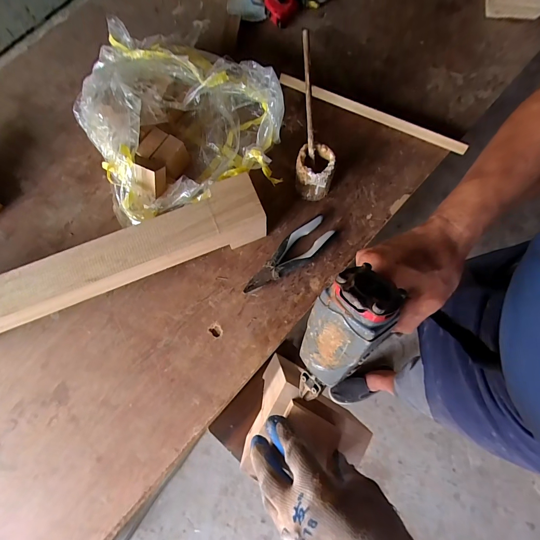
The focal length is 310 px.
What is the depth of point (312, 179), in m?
0.524
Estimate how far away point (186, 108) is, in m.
0.499
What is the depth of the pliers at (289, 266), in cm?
55.7
